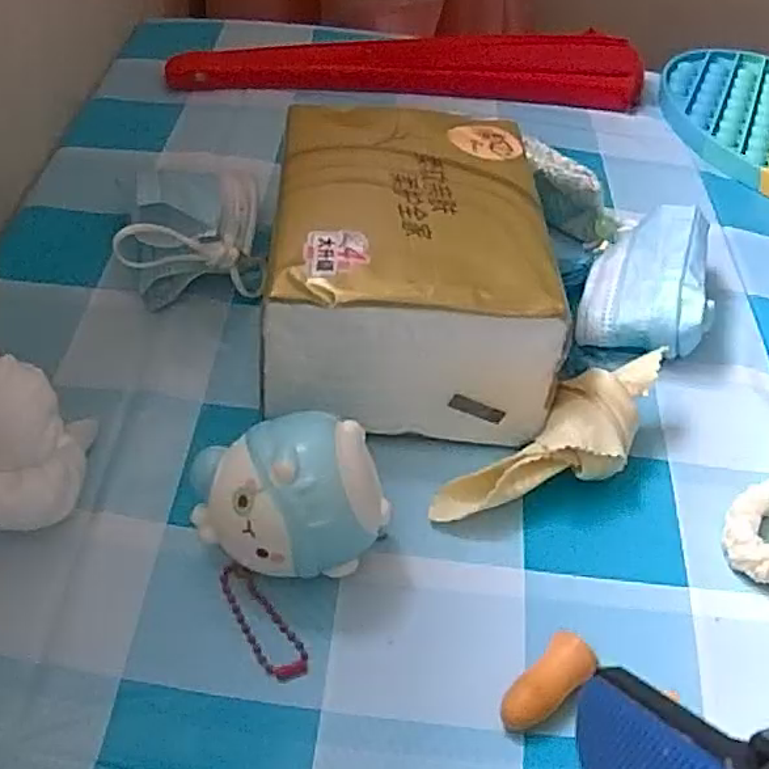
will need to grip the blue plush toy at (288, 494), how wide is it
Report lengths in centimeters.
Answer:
5.1 cm
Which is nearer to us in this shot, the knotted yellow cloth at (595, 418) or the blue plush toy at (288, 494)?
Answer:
the blue plush toy
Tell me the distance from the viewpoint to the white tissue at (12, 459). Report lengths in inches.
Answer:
11.1 in
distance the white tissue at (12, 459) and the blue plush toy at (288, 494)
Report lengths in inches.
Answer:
3.3 in
